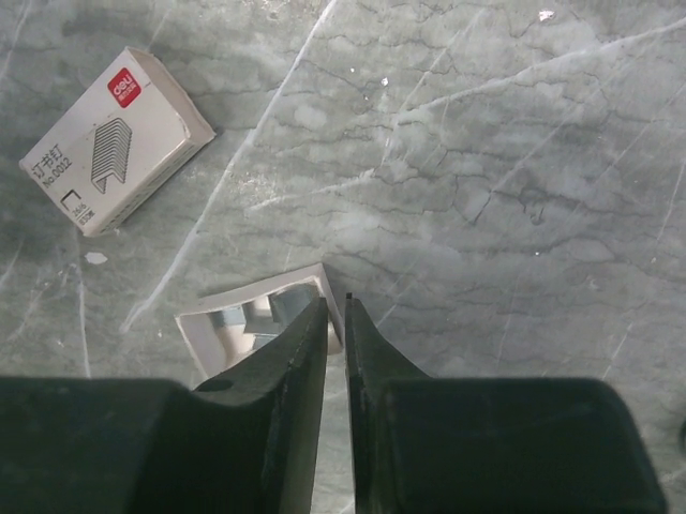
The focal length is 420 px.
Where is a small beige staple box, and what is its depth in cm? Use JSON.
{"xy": [134, 127], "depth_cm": 12.1}
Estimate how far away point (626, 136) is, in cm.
12.8
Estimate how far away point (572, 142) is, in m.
0.13
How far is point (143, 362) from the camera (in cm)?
17.5
